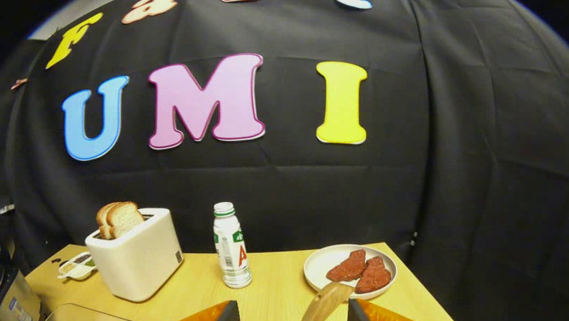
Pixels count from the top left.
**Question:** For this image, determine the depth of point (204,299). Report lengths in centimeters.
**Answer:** 35 centimeters

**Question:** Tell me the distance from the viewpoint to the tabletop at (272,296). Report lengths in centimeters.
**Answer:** 36 centimeters

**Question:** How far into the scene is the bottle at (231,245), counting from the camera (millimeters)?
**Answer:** 396 millimeters

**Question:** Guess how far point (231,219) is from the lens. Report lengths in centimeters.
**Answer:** 41 centimeters

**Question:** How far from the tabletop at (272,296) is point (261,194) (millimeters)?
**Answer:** 350 millimeters

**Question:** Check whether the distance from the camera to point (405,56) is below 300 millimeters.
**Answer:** no

